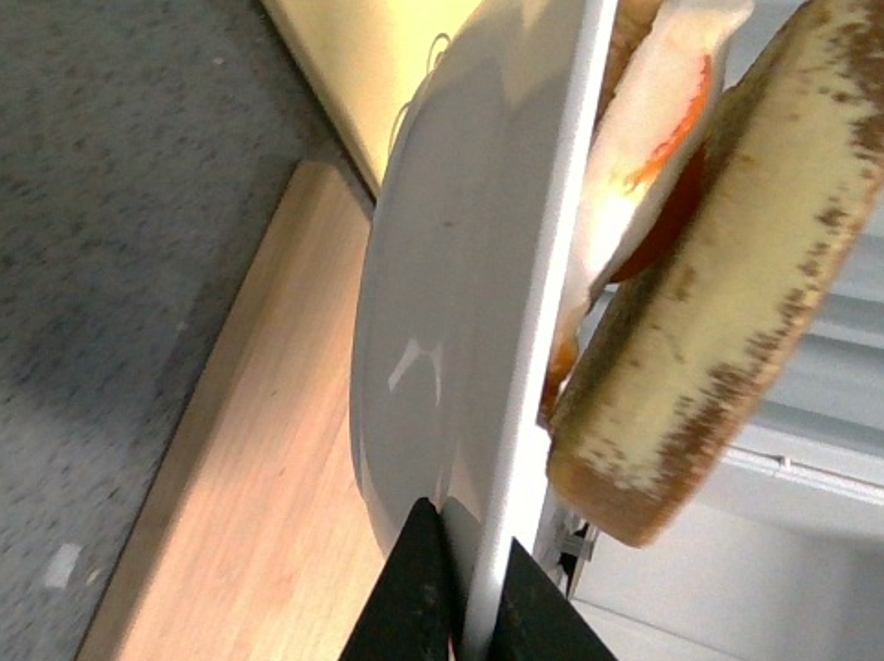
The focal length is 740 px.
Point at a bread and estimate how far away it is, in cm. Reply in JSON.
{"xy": [697, 335], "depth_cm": 10.6}
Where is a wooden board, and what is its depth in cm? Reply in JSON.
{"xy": [249, 568], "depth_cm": 28.5}
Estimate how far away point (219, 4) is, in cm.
21.5
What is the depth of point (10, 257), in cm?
17.1
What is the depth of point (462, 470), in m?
0.087
